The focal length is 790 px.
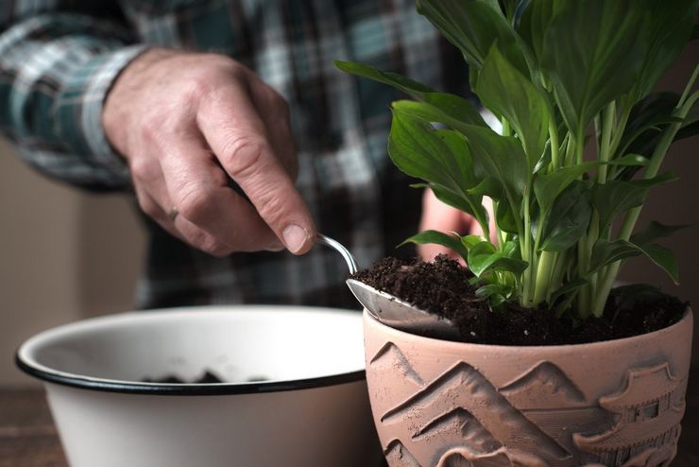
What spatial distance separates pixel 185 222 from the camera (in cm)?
58

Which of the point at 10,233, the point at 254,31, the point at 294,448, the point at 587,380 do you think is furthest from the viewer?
the point at 10,233

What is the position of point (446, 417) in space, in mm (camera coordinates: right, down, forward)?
(44, 84, 363)

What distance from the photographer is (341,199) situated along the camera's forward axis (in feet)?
2.98

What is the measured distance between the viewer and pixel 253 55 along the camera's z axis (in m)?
0.92

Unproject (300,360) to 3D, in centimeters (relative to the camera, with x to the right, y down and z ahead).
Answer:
(-4, 10, 62)

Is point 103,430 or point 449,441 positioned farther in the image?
point 103,430

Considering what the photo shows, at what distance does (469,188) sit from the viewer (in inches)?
15.7

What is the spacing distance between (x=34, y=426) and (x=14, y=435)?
31 mm

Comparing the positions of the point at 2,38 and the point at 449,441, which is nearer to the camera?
the point at 449,441

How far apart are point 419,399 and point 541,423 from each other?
0.06m

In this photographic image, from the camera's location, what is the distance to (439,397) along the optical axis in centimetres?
36

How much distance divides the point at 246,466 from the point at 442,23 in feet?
0.90

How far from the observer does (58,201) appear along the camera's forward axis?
1.67m

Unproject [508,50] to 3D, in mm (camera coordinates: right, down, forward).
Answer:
(72, -82, 358)

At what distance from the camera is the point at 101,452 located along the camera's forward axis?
18.8 inches

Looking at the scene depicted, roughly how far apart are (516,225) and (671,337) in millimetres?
90

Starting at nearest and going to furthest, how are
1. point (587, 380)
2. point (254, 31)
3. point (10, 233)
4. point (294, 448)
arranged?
point (587, 380)
point (294, 448)
point (254, 31)
point (10, 233)

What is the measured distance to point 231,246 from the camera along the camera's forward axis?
1.78 ft

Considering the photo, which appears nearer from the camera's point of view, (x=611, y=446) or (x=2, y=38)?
(x=611, y=446)

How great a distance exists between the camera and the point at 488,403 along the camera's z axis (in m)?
0.35

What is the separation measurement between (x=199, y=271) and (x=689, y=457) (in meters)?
0.59

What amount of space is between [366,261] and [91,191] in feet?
1.20
